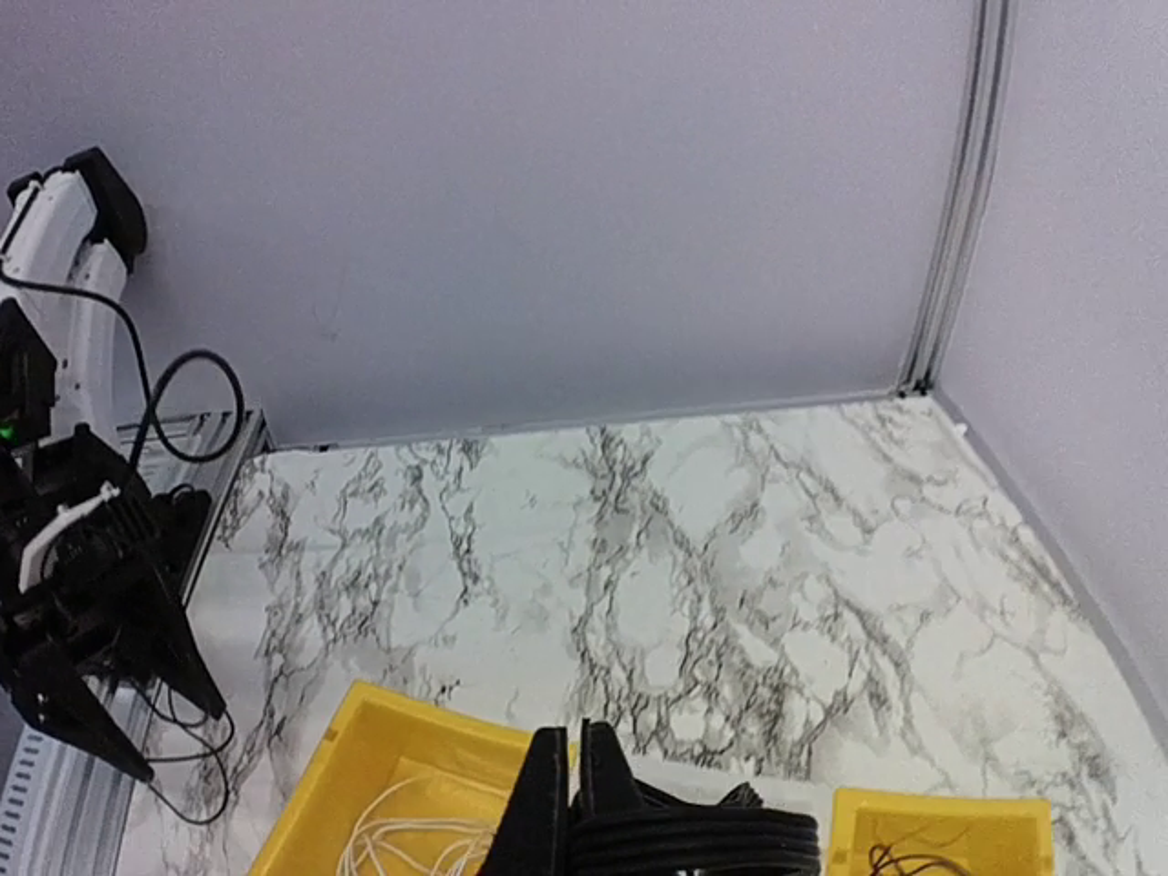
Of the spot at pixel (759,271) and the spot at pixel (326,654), the spot at pixel (759,271) is higher.
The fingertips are 25.8cm off the tabletop.
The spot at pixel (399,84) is 30.4cm above the tabletop.
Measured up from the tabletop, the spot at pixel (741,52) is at 31.7cm.
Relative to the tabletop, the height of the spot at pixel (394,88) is 30.1cm.
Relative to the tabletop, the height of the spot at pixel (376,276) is 13.5cm.
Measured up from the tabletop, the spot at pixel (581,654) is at 0.0cm.
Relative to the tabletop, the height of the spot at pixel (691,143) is 23.6cm.
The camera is 35.7cm above the tabletop.
